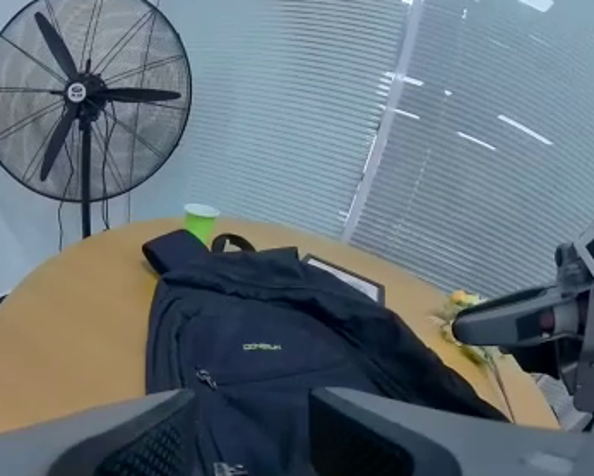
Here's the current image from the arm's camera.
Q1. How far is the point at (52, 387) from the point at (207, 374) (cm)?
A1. 15.1 cm.

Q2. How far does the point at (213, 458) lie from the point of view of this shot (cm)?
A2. 13.6 cm.

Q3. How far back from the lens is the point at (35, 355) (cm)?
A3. 16.0 cm.

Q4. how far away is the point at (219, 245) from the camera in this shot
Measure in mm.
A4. 381 mm.

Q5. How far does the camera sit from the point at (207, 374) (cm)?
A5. 19.4 cm.

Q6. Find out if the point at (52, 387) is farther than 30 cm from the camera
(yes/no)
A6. No.

